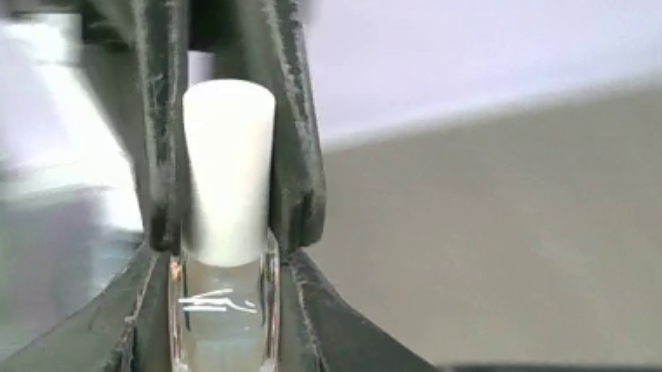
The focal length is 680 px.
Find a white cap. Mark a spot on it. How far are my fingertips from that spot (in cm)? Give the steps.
Where the fingertips would meet: pixel (229, 258), depth ~ 14.9 cm
White cap: pixel (230, 112), depth ~ 10.9 cm
Forward = object depth - fingertip depth = 10.9 - 14.9 = -4.0 cm
Right of the fingertips ~ 0.1 cm
Down from the fingertips ~ -2.8 cm
Total distance = sqrt(forward**2 + right**2 + down**2) = sqrt((-4.0)**2 + 0.1**2 + (-2.8)**2) = 4.9 cm
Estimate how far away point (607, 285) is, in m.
0.611
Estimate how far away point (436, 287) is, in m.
0.641
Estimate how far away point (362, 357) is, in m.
0.082
